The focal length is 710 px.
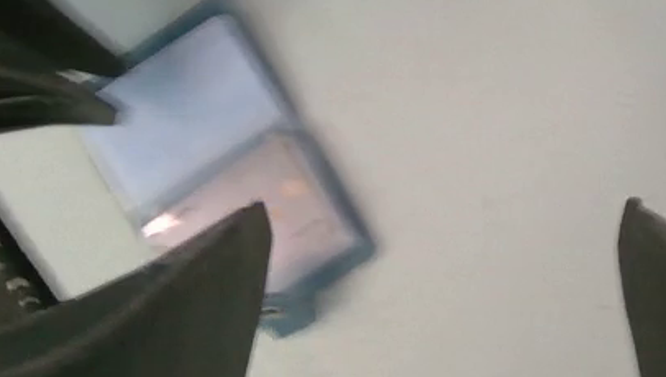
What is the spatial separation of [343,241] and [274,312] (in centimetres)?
5.0

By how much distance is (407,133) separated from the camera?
1.173 feet

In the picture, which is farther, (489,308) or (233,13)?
(233,13)

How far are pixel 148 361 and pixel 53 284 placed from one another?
33.9 centimetres

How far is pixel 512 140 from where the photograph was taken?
34.4 centimetres

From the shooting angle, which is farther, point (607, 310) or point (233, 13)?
point (233, 13)

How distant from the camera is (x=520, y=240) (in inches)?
13.52

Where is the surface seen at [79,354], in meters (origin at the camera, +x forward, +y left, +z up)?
(0.081, 0.026, -0.017)

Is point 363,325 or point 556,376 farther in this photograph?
point 363,325

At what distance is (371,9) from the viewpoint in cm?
36.2

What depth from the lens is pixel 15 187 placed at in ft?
1.358

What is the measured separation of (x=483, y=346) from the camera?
0.349 metres

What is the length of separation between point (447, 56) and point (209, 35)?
12.2 centimetres

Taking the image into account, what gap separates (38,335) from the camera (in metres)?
0.090

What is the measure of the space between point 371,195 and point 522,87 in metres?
0.094

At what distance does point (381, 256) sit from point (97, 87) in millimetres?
173

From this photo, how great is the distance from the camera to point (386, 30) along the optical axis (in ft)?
1.181

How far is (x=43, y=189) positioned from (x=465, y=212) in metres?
0.227

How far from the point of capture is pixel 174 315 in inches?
4.04

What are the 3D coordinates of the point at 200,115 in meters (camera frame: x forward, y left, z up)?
(0.374, 0.065, 0.038)

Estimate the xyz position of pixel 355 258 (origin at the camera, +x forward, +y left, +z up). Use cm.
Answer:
(35.8, -1.3, -3.4)
